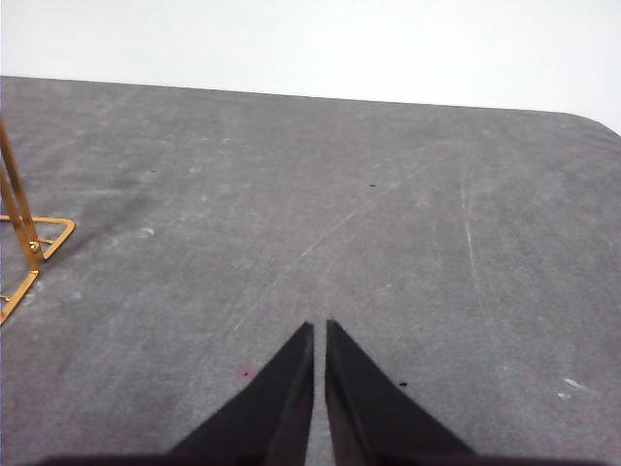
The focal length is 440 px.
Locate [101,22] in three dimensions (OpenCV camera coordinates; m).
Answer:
(-0.308, -0.297, 0.623)

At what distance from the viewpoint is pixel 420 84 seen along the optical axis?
0.676m

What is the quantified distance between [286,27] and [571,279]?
498 mm

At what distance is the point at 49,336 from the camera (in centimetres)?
26.3

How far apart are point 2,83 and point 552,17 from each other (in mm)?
800

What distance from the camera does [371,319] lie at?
0.964 ft

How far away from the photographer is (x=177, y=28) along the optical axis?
2.060 ft

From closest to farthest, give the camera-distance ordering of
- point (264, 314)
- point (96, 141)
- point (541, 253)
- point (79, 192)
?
point (264, 314) → point (541, 253) → point (79, 192) → point (96, 141)

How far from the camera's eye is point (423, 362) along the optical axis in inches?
10.49

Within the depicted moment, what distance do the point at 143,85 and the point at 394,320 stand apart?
22.53 inches

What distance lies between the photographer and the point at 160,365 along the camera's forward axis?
0.827 feet

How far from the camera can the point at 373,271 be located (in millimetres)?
336

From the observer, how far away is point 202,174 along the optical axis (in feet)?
1.469

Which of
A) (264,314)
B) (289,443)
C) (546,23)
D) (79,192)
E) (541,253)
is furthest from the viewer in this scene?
(546,23)

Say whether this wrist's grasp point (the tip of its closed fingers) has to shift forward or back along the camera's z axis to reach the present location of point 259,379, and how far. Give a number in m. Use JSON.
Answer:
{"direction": "back", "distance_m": 0.034}

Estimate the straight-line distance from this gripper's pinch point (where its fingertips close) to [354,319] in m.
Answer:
0.173

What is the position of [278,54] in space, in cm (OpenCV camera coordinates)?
(-5.8, -26.2, 64.9)

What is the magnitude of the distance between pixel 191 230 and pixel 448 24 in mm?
494

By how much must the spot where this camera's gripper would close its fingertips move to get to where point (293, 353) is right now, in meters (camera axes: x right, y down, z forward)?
(-0.007, -0.002, -0.022)

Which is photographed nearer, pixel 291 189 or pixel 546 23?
pixel 291 189

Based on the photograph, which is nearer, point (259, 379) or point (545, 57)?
point (259, 379)

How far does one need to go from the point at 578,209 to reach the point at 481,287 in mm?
190

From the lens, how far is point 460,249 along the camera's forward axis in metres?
0.369

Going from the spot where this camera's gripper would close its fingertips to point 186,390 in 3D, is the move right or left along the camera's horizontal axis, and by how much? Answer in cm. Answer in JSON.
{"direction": "left", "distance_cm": 7.3}

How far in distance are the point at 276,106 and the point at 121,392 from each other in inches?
19.20

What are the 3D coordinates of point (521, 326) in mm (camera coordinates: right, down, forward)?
(138, 64, 298)

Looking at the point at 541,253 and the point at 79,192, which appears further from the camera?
the point at 79,192
